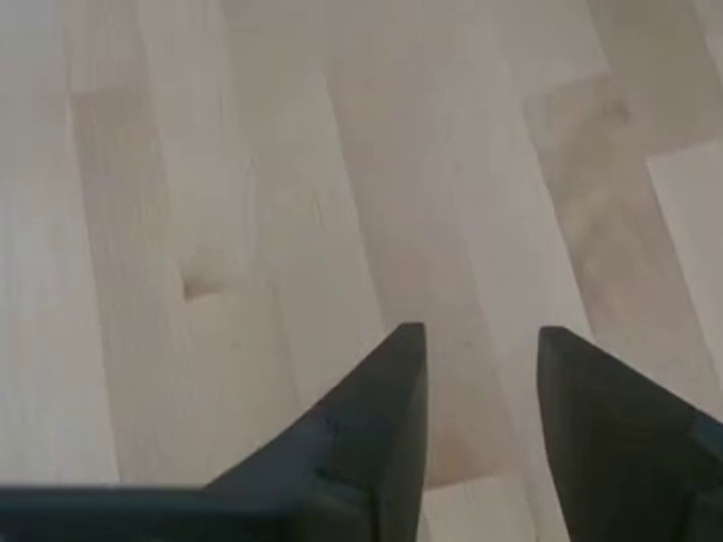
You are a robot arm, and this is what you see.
Looking at this photo, what's the depth of pixel (571, 58)?
32.0 cm

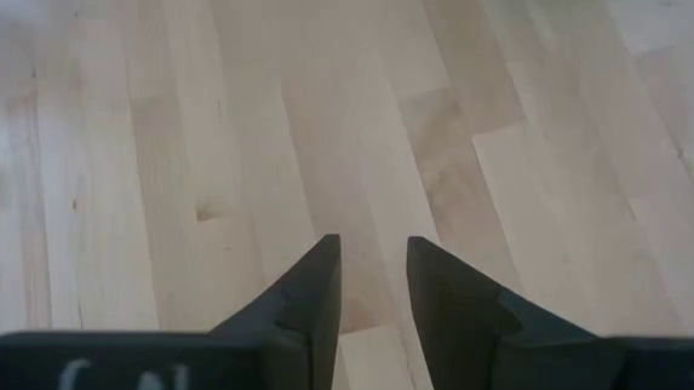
Looking at this photo, what's the depth of pixel (97, 300)?
31.8 cm

